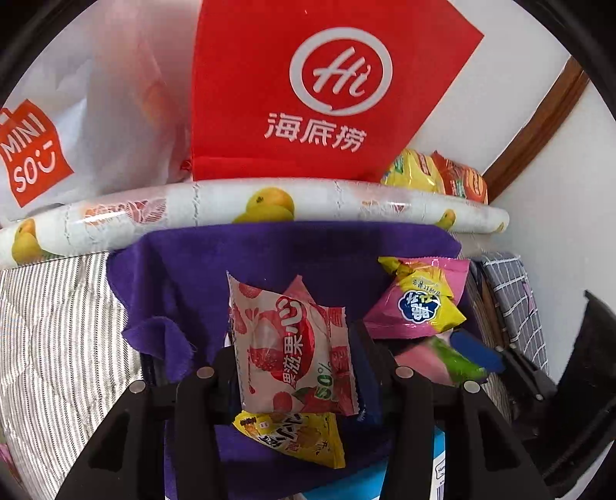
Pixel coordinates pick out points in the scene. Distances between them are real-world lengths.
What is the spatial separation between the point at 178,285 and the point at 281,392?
0.427 ft

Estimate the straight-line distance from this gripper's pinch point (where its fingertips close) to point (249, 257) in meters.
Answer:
0.092

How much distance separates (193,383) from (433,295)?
0.641 feet

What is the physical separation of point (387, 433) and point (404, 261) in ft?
0.517

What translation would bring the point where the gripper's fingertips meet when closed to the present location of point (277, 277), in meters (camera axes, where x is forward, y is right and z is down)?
(0.078, -0.024, -0.026)

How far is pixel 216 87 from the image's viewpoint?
0.130 m

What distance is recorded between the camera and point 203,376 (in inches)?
2.82

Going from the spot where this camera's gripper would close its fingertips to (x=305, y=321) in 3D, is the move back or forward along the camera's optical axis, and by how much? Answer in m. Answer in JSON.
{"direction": "back", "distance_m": 0.021}

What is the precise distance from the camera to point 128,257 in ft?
0.497

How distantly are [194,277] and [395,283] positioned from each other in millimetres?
172

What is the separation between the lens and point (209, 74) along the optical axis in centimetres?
11.8

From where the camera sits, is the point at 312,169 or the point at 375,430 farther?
the point at 312,169

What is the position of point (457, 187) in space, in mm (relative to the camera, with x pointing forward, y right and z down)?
(374, 300, -157)

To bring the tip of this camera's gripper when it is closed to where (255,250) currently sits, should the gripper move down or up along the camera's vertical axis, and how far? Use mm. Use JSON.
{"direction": "up", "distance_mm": 49}

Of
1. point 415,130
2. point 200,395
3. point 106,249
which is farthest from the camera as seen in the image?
point 415,130

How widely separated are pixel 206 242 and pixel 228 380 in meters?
0.129

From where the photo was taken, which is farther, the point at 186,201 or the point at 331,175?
the point at 331,175

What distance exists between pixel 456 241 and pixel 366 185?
5.96 inches

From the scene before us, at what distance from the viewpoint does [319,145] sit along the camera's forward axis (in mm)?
207

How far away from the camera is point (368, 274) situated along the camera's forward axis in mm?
241

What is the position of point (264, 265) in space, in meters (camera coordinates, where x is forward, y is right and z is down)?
(0.205, -0.035, -0.002)

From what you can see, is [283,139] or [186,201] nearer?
[186,201]

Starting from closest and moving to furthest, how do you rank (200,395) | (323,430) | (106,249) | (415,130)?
1. (200,395)
2. (323,430)
3. (106,249)
4. (415,130)

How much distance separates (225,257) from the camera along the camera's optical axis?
187mm

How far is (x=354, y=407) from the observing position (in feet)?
0.319

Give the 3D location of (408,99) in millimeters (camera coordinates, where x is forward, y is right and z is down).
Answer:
(163, 97, -157)

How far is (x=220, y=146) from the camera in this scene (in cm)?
18.4
